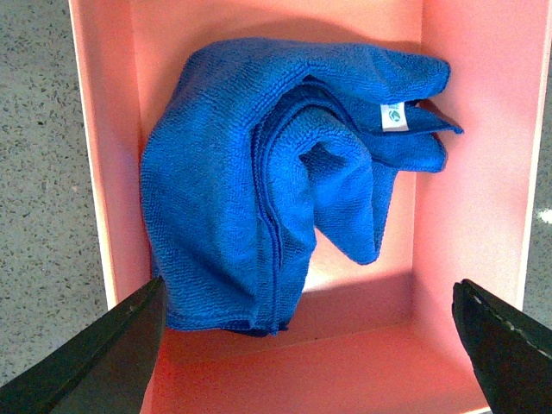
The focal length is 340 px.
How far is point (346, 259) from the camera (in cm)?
29.3
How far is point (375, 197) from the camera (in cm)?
25.8
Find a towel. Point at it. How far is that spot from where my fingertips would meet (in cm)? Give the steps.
Where the fingertips would meet: at (303, 288), depth ≈ 10.0 cm
Towel: at (277, 180), depth ≈ 20.2 cm
Forward = object depth - fingertip depth = 20.2 - 10.0 = 10.2 cm
Right of the fingertips ≈ -0.7 cm
Down from the fingertips ≈ -4.1 cm
Total distance = sqrt(forward^2 + right^2 + down^2) = sqrt(10.2^2 + (-0.7)^2 + (-4.1)^2) = 11.0 cm
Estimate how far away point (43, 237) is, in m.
0.237
